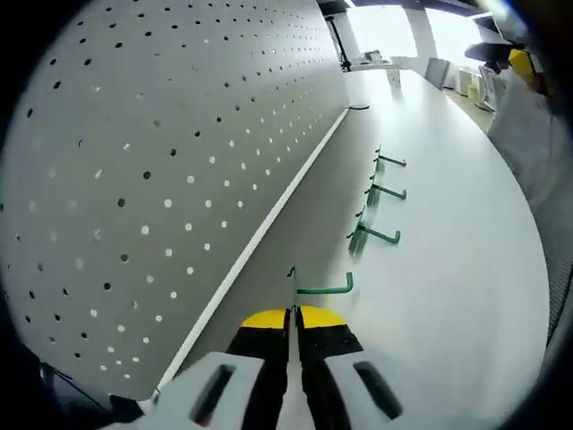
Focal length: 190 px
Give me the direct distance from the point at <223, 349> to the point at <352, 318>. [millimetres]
In the real scene, the point at <223, 349> and the point at <352, 318> are separated by 111 millimetres, point to point.
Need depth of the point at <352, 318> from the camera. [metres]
In this image, the depth of the point at <352, 318> is roughly 0.121 metres.
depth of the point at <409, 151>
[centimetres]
In camera coordinates, the point at <409, 151> has a depth of 23.2 centimetres.
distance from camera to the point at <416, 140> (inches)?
In this image, the depth of the point at <416, 140> is roughly 9.7 inches.
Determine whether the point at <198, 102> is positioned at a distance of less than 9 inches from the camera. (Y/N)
Y
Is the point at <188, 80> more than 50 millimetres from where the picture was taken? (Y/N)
Y
